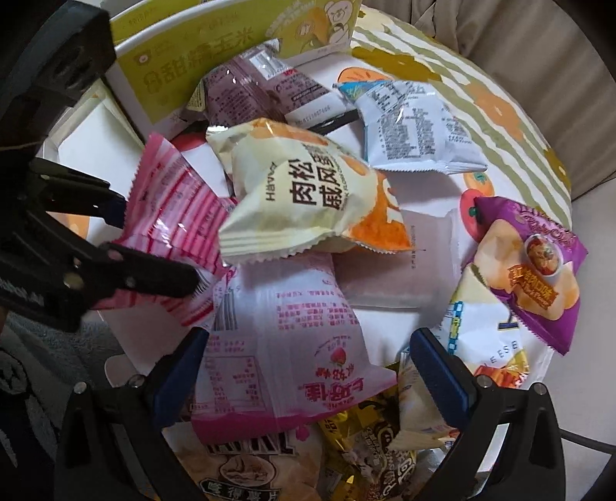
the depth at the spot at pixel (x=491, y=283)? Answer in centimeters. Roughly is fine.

13 centimeters

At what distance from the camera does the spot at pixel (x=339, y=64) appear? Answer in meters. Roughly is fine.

0.22 meters

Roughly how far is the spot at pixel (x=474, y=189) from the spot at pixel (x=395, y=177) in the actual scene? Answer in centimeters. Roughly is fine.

10 centimeters

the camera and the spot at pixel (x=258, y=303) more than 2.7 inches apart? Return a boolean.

true

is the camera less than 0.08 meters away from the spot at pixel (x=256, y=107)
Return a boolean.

false

